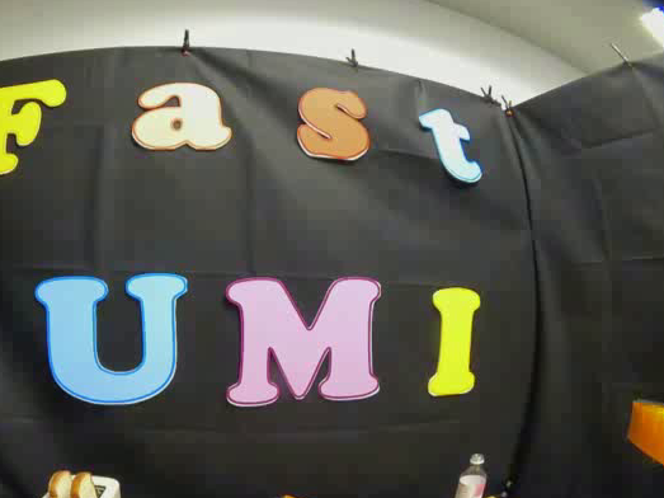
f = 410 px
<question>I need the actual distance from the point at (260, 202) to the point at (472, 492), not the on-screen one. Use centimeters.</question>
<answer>I get 88 centimeters.</answer>
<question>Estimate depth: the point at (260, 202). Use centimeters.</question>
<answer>The camera is 91 centimeters from the point at (260, 202).</answer>
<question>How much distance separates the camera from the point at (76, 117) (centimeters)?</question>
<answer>81 centimeters or so.</answer>
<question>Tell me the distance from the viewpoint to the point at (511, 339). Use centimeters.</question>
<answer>The depth is 101 centimeters.</answer>
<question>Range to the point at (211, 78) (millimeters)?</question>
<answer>About 973 millimeters.</answer>
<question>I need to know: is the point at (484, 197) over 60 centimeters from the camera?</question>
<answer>Yes.</answer>
